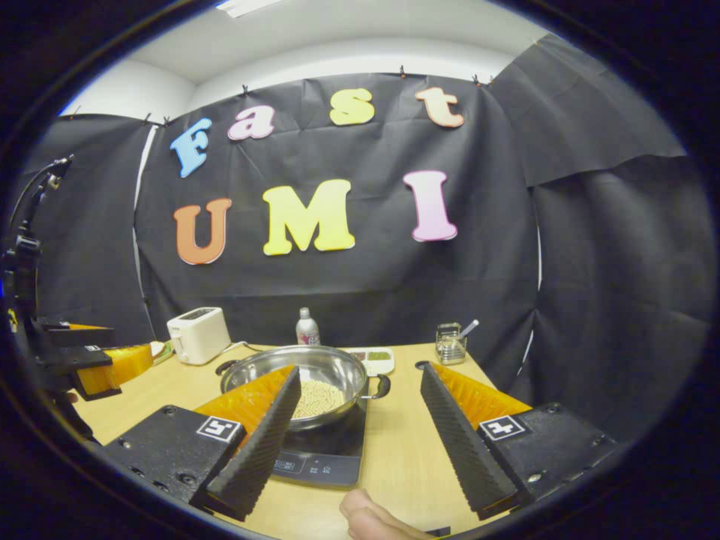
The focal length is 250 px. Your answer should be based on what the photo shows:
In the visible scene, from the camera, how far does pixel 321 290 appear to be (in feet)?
2.96

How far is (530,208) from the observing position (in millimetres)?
762

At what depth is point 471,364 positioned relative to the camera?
553 mm

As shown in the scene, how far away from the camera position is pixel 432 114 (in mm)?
833

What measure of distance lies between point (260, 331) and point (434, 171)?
1.02m

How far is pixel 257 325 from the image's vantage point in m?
0.92

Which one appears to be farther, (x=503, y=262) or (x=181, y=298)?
(x=181, y=298)

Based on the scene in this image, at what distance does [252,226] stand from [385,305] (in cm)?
64.6

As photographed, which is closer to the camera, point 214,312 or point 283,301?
point 214,312

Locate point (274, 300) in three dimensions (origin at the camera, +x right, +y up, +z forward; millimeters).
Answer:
(-337, -135, 910)

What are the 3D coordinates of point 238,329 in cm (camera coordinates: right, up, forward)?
(-52.8, -29.0, 92.3)

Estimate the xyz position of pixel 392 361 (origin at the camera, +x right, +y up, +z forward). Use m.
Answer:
(0.092, -0.288, 0.628)

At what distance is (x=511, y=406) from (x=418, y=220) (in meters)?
0.84

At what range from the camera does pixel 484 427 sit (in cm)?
6.1

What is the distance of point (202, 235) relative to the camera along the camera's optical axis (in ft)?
3.01

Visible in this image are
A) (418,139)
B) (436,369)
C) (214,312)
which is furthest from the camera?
(418,139)

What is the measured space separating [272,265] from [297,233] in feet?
0.57

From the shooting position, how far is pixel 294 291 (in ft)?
2.97

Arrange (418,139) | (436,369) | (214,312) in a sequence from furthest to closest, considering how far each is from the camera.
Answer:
(418,139) → (214,312) → (436,369)

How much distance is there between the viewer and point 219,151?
91.1cm

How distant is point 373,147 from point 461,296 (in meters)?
0.76

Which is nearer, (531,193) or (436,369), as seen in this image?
(436,369)

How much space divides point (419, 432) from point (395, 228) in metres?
0.74
